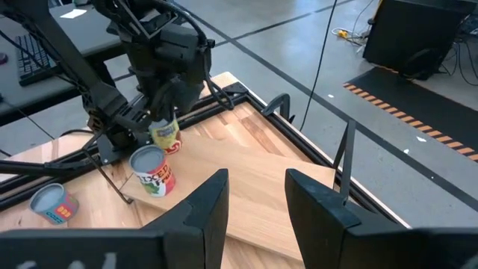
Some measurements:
**Work out how long the can at pixel (148, 164) is. (in centimeters)**
10.3 cm.

**will need to grip the can at pixel (148, 164), how wide is it
(in centimeters)**
5.7 cm.

